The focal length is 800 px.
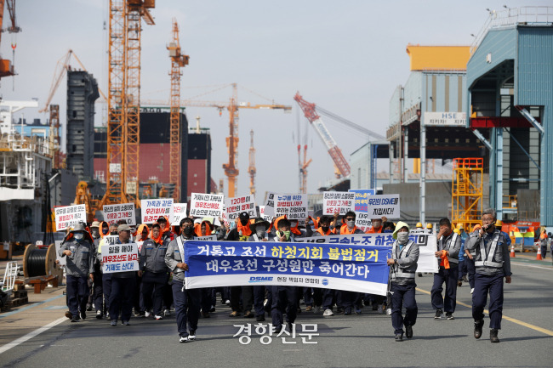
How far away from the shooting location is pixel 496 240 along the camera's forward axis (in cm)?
1180

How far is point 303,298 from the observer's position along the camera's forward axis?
19.2m

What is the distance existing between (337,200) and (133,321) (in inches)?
333

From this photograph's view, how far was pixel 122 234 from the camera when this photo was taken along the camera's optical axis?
14672 mm

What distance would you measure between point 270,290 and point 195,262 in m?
2.48

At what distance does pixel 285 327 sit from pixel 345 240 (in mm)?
2855

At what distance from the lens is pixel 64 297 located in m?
20.5

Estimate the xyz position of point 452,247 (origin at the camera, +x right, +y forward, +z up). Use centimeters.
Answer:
(330, 1495, -120)

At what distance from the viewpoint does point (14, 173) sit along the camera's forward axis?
72.1 meters

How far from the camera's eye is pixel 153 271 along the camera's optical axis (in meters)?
15.0

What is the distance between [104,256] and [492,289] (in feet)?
22.3

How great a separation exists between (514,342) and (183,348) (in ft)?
15.6

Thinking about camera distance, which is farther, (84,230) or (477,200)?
(477,200)

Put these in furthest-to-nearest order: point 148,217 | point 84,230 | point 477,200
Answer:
point 477,200, point 148,217, point 84,230

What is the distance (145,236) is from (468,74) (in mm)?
55198

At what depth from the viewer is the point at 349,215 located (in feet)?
54.3

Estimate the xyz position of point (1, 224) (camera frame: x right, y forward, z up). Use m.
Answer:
(-23.76, 68.81, -3.53)

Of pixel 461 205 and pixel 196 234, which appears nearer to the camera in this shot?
pixel 196 234

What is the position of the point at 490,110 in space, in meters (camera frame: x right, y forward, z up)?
(18.22, 67.88, 6.30)

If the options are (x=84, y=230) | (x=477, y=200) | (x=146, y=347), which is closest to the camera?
(x=146, y=347)

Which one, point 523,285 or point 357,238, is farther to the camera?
point 523,285

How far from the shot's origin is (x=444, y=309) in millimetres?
14719

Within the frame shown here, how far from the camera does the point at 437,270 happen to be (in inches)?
567
